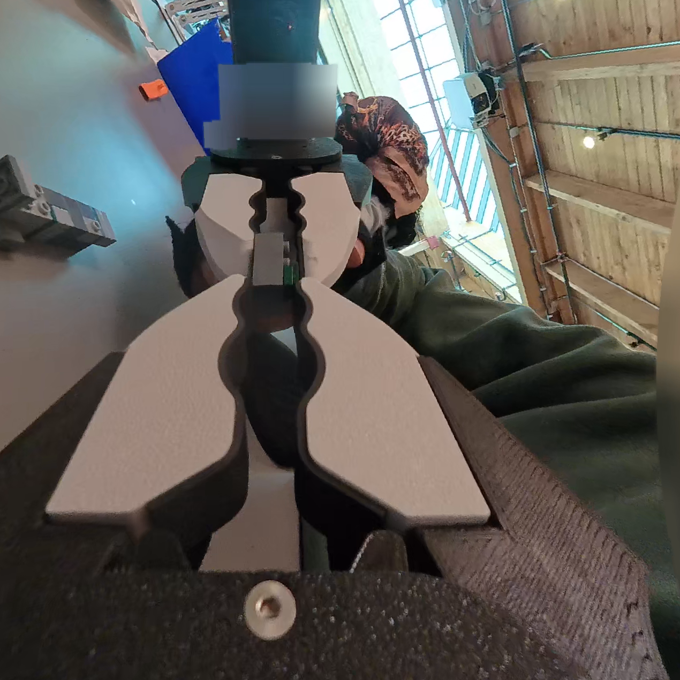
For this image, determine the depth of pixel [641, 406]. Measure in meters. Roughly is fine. 0.38
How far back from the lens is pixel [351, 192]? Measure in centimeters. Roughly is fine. 19
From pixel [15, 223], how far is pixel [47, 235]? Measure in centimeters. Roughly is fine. 2
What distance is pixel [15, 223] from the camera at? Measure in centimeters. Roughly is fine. 14
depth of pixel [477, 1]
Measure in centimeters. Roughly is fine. 439
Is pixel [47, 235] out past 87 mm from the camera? yep
